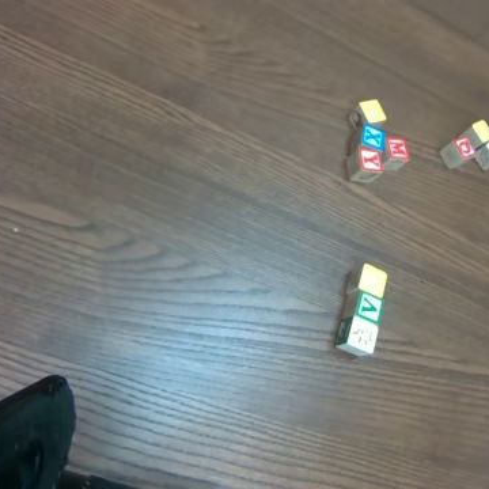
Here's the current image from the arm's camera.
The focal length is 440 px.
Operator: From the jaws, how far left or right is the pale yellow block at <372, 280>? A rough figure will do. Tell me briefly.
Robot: Roughly 8 cm right.
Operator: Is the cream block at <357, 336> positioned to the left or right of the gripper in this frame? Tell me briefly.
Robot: Going by the photo, right.
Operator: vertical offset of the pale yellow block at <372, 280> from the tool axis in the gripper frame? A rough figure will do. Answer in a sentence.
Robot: The gripper should go 17 cm down.
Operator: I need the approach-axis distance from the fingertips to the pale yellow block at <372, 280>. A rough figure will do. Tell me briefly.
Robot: 33 cm more.
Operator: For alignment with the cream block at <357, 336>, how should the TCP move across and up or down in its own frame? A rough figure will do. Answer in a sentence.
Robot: The gripper should go 6 cm right and 20 cm down.
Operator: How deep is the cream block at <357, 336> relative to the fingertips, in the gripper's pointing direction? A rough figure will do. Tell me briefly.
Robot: 29 cm or so.
